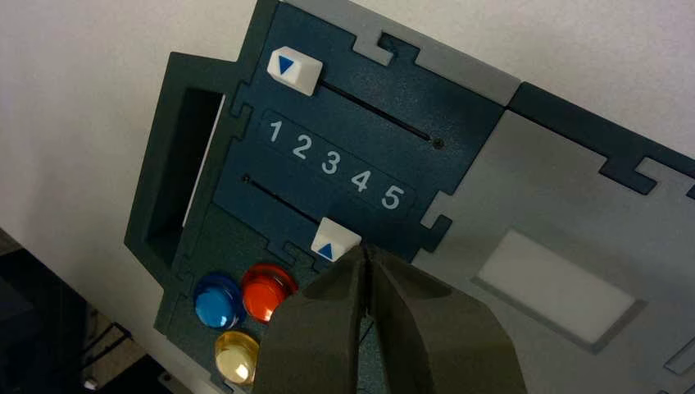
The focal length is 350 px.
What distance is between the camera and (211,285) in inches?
7.23

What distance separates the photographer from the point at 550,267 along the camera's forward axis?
0.427 ft

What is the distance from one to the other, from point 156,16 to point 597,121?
11.73 inches

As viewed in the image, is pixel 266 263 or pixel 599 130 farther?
pixel 266 263

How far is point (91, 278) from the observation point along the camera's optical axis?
14.38 inches

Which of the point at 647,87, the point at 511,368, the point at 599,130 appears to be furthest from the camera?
the point at 647,87

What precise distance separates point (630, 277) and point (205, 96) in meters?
0.200

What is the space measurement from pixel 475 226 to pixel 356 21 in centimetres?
9.2

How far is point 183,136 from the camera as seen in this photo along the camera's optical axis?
0.182 metres

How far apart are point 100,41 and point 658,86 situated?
0.391m

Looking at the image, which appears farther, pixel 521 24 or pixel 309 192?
pixel 521 24

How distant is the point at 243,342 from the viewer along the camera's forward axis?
18.5 centimetres

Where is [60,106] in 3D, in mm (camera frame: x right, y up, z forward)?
(-269, 84, 325)

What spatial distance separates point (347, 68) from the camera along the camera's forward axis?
0.455ft

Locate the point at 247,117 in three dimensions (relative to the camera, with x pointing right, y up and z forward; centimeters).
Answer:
(-4.5, 3.5, 15.9)

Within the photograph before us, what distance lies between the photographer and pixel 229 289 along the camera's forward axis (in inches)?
7.13

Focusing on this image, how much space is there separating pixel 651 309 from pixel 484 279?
0.055m

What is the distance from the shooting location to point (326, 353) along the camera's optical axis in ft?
0.229

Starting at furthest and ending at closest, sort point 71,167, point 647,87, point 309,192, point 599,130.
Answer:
point 71,167, point 647,87, point 309,192, point 599,130

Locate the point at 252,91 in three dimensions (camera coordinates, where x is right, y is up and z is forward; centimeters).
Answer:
(-4.1, 4.6, 15.5)

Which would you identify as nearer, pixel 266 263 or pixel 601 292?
pixel 601 292

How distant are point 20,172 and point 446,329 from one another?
474mm

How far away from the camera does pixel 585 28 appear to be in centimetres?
18.0
